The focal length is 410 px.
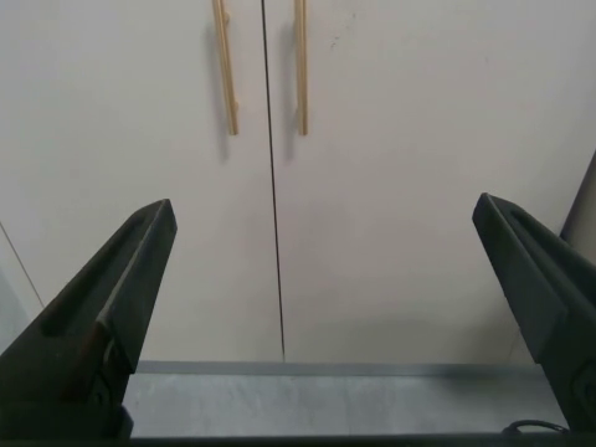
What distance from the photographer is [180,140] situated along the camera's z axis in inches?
19.45

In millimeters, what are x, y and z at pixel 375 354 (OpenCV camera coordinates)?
(137, 234, 709)

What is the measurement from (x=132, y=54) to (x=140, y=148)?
0.112 m

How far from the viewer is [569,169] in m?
0.506

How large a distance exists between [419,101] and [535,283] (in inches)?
16.16

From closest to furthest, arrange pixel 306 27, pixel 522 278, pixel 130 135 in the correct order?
pixel 522 278 → pixel 306 27 → pixel 130 135

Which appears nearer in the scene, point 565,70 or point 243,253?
point 565,70

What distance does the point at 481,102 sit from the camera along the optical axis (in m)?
0.465

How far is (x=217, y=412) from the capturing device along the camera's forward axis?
2.440 feet

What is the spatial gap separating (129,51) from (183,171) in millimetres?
151

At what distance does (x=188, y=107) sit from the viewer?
1.546 feet

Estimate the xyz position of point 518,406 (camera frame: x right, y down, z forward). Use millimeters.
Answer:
(413, 344, 737)

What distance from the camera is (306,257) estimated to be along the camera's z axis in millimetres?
593

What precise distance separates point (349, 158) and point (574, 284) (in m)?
0.428

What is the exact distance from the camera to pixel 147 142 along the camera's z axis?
0.495m

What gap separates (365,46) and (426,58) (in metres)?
0.069

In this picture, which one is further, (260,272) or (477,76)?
(260,272)

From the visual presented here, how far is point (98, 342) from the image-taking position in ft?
0.252

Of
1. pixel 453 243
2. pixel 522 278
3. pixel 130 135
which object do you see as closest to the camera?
pixel 522 278

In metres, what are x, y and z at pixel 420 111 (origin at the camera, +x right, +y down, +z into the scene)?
(0.143, -0.131, 0.472)

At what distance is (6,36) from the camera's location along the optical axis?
43.0cm

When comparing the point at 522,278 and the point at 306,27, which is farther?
the point at 306,27

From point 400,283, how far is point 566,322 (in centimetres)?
54.8
